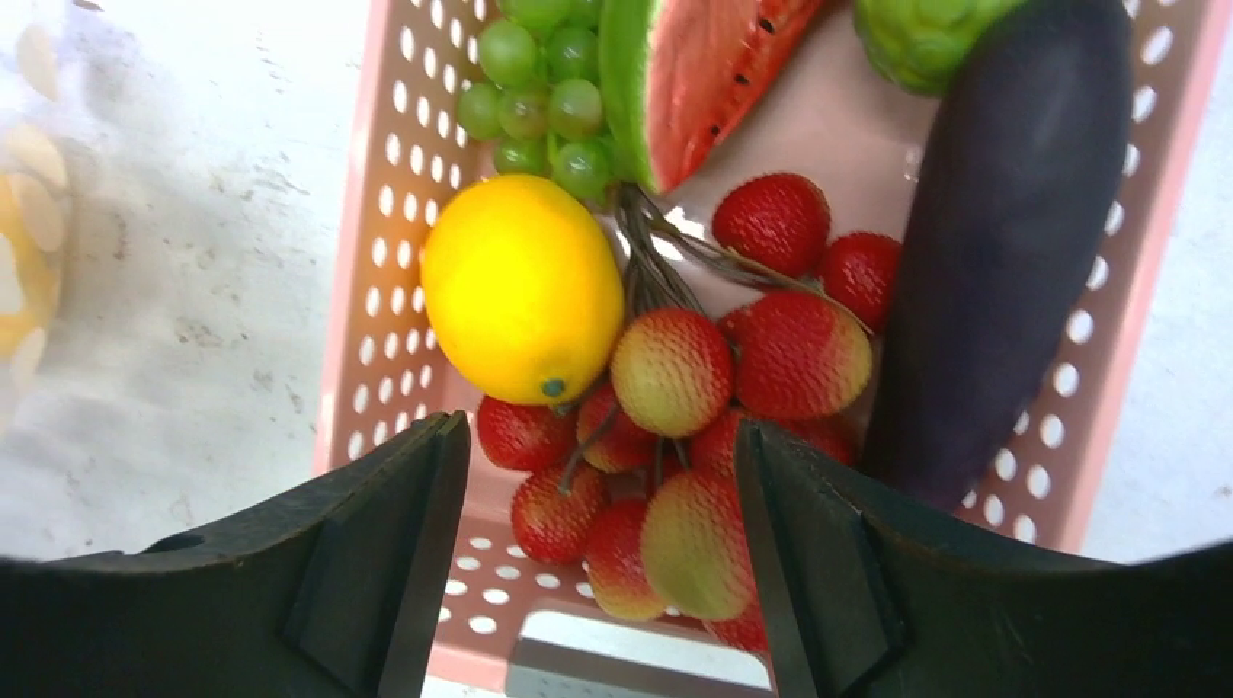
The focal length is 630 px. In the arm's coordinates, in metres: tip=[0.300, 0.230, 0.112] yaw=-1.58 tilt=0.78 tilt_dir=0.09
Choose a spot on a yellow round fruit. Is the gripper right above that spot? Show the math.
Yellow round fruit: at (519, 272)
Spot straight below the gripper: (611, 400)
Gap right in the image ≈ -0.026 m
Gap up in the image ≈ 0.037 m
Image right, in the arm's axes = (cos(yaw), sin(yaw)) = (cos(-1.58), sin(-1.58)) = (-0.009, -1.000)
Image up, in the arm's axes = (-sin(yaw), cos(yaw)) = (1.000, -0.009)
Move = gap right × image right + gap up × image up = -0.026 × (-0.009, -1.000) + 0.037 × (1.000, -0.009) = (0.037, 0.026) m
Target = tip + move = (0.300, 0.230) + (0.037, 0.026) = (0.337, 0.256) m
Distance to move = √(0.037² + 0.026²) = 0.045 m
Lined up (within 0.02 m)? 0.045 ≥ 0.02, so no
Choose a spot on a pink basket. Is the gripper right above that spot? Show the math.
Pink basket: at (391, 378)
Spot straight below the gripper: (611, 400)
Gap right in the image ≈ -0.074 m
Gap up in the image ≈ 0.002 m
Image right, in the arm's axes = (cos(yaw), sin(yaw)) = (cos(-1.58), sin(-1.58)) = (-0.009, -1.000)
Image up, in the arm's axes = (-sin(yaw), cos(yaw)) = (1.000, -0.009)
Move = gap right × image right + gap up × image up = -0.074 × (-0.009, -1.000) + 0.002 × (1.000, -0.009) = (0.003, 0.074) m
Target = tip + move = (0.300, 0.230) + (0.003, 0.074) = (0.303, 0.304) m
Distance to move = √(0.003² + 0.074²) = 0.074 m
Lined up (within 0.02 m)? 0.074 ≥ 0.02, so no
